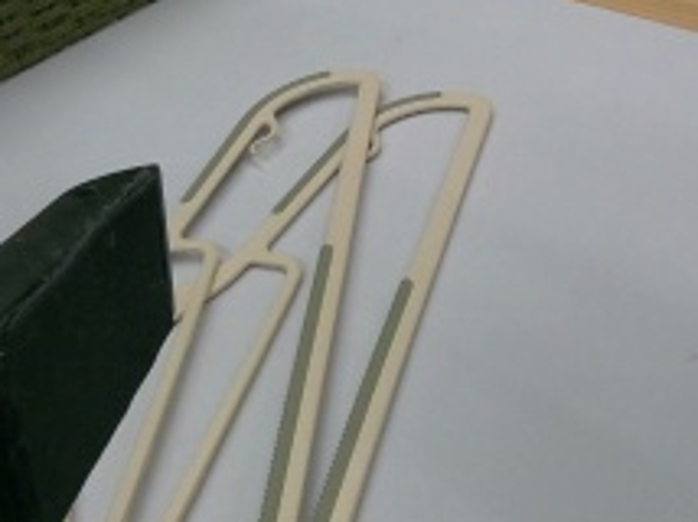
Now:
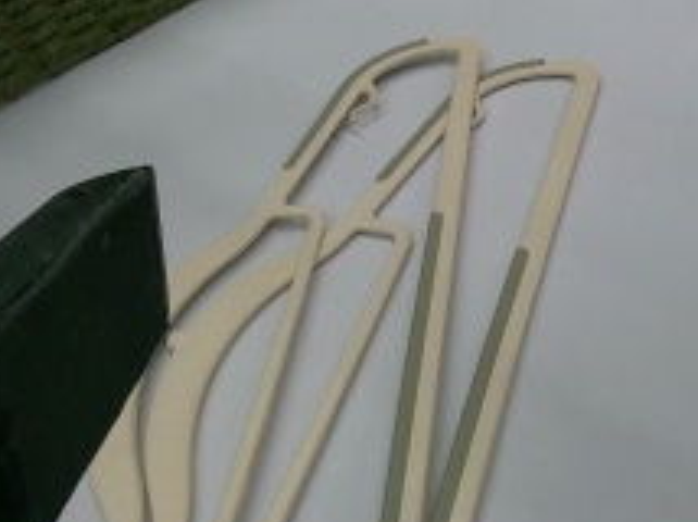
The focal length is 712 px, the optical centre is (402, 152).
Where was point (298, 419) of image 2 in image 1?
[180, 454]
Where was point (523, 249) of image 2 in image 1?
[408, 280]
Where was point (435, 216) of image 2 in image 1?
[325, 249]
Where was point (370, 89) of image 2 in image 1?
[271, 121]
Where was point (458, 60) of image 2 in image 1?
[358, 92]
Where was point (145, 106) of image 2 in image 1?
[46, 137]
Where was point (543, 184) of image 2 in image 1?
[431, 216]
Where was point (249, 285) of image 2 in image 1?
hidden
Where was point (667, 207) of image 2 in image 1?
[545, 237]
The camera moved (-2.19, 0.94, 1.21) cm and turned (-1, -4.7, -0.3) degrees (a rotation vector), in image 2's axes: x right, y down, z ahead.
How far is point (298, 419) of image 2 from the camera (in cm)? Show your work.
Same point in image 1: (180, 454)
Lens distortion: small
With the camera's turn undone = (180, 454) rotated by (1, 4.7, 0.3) degrees = (242, 432)
Parallax in x = 242 − 298 = -56 px
Pixels from centre = 242 − 402 = -160 px
Depth = (focal length × move right − pixels from centre × move ahead) ÷ parallax = (712 × (-2.19) − (-160) × 1.21) ÷ (-56) = (-1559.28 − (-193.6)) ÷ (-56) = -1365.68 ÷ (-56) = 24.4 cm
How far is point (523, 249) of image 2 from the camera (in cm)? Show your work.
Same point in image 1: (408, 280)
Lens distortion: small
With the camera's turn undone = (408, 280) rotated by (1, 4.7, 0.3) degrees = (466, 268)
Parallax in x = 466 − 523 = -57 px
Pixels from centre = 466 − 402 = 64 px
Depth = (focal length × move right − pixels from centre × move ahead) ÷ parallax = (712 × (-2.19) − 64 × 1.21) ÷ (-57) = (-1559.28 − 77.44) ÷ (-57) = -1636.72 ÷ (-57) = 28.7 cm
